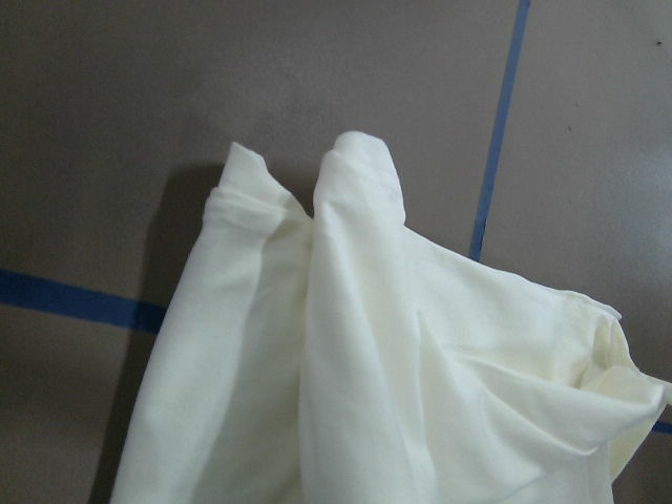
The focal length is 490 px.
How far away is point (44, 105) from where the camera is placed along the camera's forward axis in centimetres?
14.9

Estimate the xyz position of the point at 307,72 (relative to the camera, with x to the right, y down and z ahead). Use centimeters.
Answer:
(-1.2, -7.7, 20.6)

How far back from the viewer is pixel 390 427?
15.3 cm

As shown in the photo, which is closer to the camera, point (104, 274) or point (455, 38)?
point (104, 274)

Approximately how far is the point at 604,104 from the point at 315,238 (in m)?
0.30

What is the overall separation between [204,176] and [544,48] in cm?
25.1

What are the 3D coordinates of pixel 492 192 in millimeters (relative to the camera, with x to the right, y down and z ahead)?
(91, -36, 284)

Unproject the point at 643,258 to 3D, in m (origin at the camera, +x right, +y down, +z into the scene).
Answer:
(0.257, 0.003, 0.408)

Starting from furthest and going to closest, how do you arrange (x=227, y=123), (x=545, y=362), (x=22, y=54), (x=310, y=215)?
(x=545, y=362) > (x=310, y=215) > (x=227, y=123) > (x=22, y=54)

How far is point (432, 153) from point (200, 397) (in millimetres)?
164

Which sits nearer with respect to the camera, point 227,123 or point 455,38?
point 227,123

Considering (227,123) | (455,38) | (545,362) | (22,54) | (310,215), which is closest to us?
(22,54)

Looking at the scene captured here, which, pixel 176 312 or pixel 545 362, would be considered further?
pixel 545 362

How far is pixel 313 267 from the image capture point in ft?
0.56

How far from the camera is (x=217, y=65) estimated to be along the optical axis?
0.598ft

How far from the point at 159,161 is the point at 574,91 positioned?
0.967 ft

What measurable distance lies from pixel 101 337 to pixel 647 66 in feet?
1.51

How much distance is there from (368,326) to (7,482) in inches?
4.67

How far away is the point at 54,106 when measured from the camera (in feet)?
0.49

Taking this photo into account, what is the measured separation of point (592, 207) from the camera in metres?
0.35

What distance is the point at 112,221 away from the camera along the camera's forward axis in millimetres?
161

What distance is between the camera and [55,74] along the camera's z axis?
0.15 metres

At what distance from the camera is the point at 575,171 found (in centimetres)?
34.0
